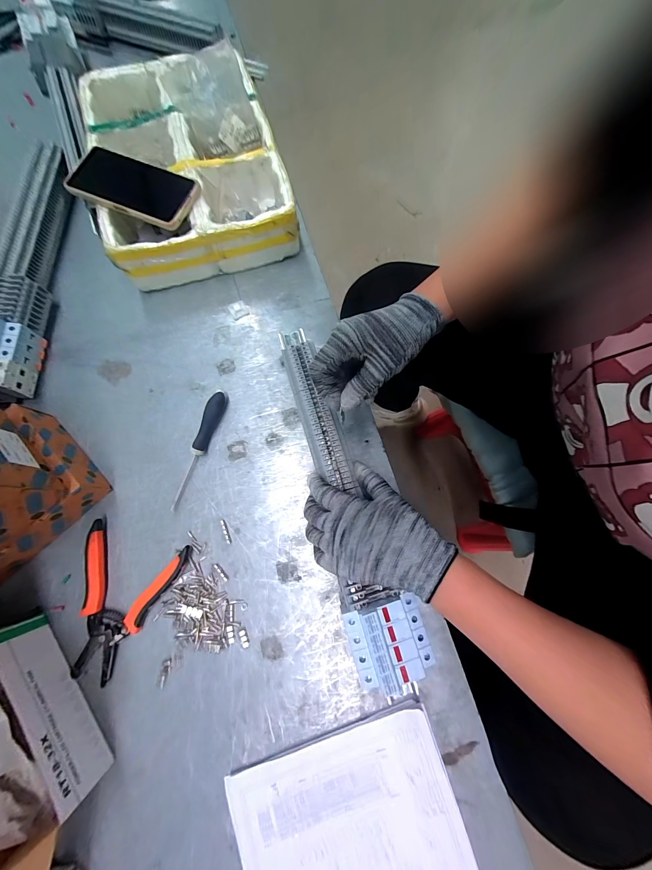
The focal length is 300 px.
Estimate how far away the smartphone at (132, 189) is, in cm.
38.9
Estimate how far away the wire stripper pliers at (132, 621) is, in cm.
33.9
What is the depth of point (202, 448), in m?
0.370
